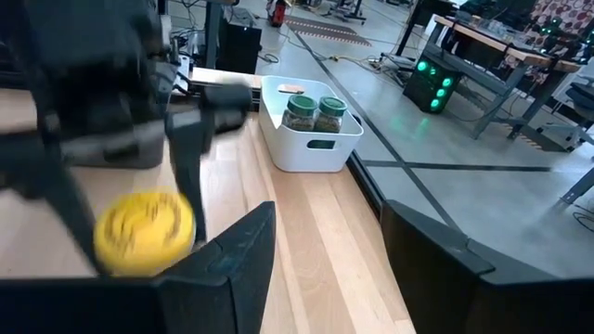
From the viewpoint of someone looking back toward the camera, is the green-lidded jar at (x=302, y=106) left of the yellow-lidded jar at (x=145, y=228)? yes
Which piece, left or right, would the green-lidded jar at (x=302, y=106) land in if the picture were sliced top to bottom at a point between the yellow-lidded jar at (x=145, y=228) and the green-lidded jar at (x=302, y=106)? right
Scanning upward from the bottom edge of the image, which of the green-lidded jar at (x=302, y=106) or the yellow-lidded jar at (x=145, y=228) do you hit first? the yellow-lidded jar
